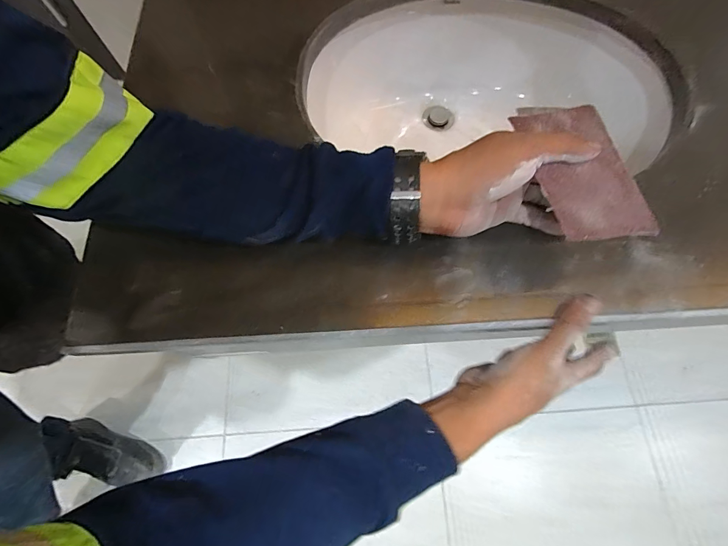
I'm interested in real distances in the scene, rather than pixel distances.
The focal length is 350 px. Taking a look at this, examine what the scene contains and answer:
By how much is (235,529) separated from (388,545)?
901 millimetres

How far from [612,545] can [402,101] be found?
1.179m

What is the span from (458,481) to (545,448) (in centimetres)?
26.9

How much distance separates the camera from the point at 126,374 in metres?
1.069

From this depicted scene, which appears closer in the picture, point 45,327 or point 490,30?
point 45,327

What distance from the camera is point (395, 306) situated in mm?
294

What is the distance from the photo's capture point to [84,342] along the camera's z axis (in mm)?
283

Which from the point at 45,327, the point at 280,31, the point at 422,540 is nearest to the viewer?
the point at 45,327

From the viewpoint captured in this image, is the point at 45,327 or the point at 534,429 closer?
the point at 45,327

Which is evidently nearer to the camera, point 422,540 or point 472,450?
point 472,450

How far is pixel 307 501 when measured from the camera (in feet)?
0.787

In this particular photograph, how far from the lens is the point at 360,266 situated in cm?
30.7

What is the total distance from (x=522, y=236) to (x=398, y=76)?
0.395m

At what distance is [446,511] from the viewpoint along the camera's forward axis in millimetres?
948

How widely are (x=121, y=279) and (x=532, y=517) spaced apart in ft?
3.635

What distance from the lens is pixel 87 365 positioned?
1074mm

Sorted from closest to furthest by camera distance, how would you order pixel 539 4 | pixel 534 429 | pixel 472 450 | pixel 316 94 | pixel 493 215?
pixel 472 450, pixel 493 215, pixel 539 4, pixel 316 94, pixel 534 429

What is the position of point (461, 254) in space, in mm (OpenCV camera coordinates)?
(88, -17, 314)

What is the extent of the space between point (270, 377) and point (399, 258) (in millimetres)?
855

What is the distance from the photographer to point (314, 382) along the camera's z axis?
1.029m

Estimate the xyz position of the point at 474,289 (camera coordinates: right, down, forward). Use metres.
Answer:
(0.096, 0.015, 0.302)

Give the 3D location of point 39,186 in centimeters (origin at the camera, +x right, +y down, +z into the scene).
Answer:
(-21.3, -5.7, 22.9)

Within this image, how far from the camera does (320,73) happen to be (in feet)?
1.884
